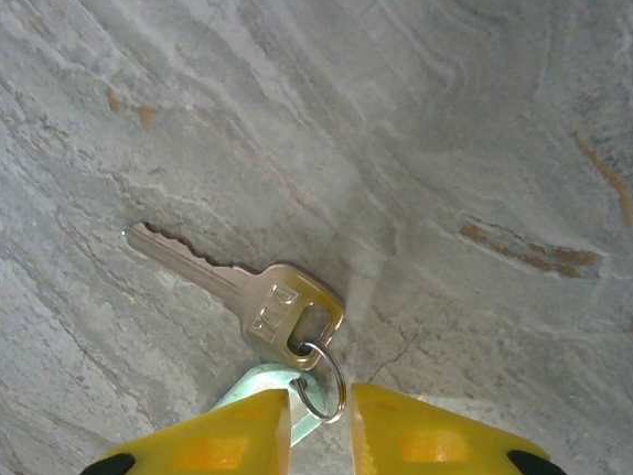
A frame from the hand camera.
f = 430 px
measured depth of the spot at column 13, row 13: 3.4 inches.
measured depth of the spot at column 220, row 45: 3.0 inches.
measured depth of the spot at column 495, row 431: 2.7 inches.
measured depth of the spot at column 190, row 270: 3.9 inches.
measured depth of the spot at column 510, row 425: 3.6 inches.
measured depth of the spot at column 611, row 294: 2.9 inches.
